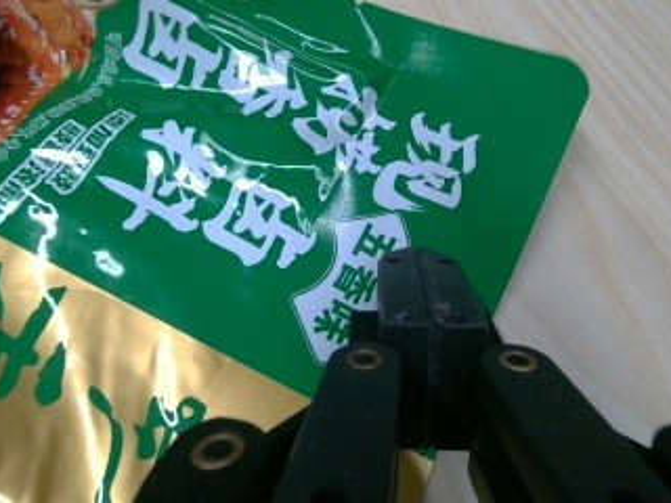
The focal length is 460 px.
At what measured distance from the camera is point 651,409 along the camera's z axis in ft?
0.337

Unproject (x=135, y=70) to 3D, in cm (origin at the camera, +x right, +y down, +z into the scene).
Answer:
(-4.7, -4.3, 11.0)

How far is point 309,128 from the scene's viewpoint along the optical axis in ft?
0.349

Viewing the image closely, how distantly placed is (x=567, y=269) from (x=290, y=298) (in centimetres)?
7.3

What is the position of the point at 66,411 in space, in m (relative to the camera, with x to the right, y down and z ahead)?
(-0.050, 0.030, 0.088)

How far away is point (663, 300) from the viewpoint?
0.112 metres

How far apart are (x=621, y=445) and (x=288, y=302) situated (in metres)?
0.063

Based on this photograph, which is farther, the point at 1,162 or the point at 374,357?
the point at 1,162

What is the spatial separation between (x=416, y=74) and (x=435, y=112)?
0.013 m

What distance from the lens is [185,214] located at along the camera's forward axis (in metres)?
0.097

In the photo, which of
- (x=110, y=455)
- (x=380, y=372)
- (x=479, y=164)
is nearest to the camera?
(x=380, y=372)

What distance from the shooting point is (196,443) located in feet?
0.184

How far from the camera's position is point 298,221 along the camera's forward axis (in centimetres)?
9.9

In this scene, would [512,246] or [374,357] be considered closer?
[374,357]

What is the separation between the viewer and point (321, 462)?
0.049 meters

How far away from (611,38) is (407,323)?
0.133 m

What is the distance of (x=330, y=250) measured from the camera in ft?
0.320
